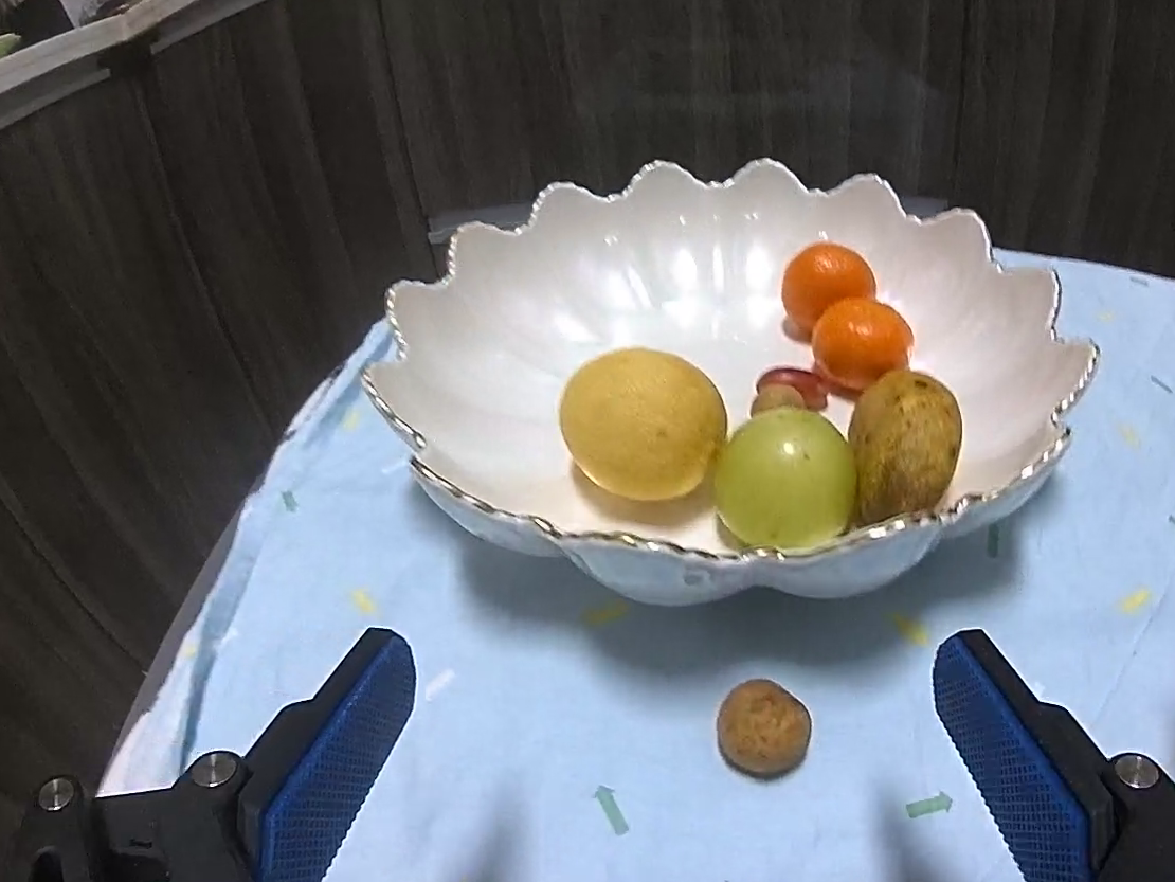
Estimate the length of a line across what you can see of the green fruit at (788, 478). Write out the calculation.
Actual size ~ 4.4 cm
Endpoints: (714, 475), (855, 482)
Size in pixels = sqrt((855 - 714)**2 + (482 - 475)**2) = 141 px
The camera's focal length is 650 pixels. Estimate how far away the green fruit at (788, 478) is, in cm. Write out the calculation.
Distance from the camera = focal length * actual size / size in pixels = 650 * 4.4 / 141 = 20.3 cm
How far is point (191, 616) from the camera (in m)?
0.703
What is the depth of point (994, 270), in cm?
26.9
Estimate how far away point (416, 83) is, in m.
0.558
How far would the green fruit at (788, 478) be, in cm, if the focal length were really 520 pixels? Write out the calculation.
Distance from the camera = focal length * actual size / size in pixels = 520 * 4.4 / 141 = 16.2 cm
